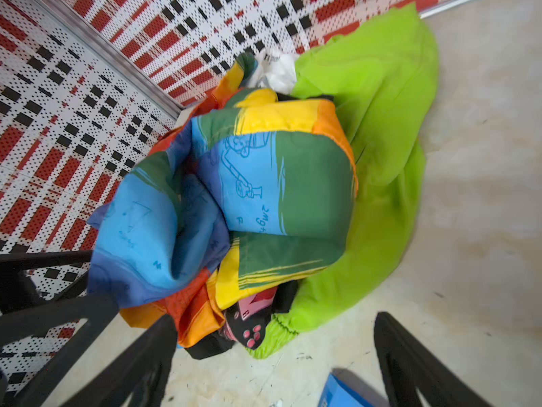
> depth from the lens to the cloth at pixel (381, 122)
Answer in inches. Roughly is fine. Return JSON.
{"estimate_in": 8}
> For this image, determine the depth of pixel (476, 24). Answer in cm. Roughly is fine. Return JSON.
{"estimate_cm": 25}
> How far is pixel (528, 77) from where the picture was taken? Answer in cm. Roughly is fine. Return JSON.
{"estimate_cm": 20}
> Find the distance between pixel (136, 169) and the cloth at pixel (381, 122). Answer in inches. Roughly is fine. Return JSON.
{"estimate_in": 8}
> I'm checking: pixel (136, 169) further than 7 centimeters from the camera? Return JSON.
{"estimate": true}
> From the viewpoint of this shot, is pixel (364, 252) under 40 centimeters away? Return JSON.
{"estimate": true}
